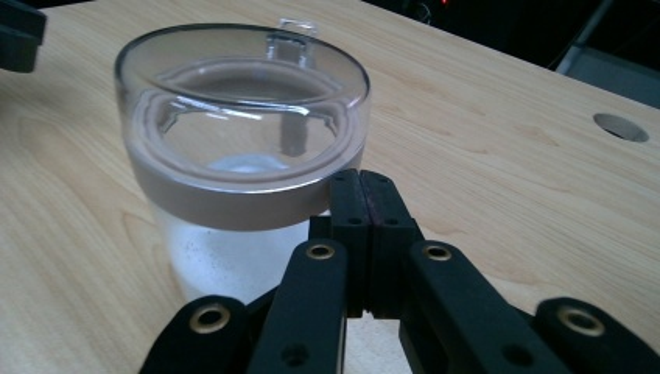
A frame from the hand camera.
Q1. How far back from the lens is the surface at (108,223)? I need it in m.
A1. Approximately 0.182 m.

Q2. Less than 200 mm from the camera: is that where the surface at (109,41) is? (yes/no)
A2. No

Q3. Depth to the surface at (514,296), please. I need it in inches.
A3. 7.1 in from the camera.

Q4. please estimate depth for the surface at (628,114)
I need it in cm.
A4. Around 35.4 cm.

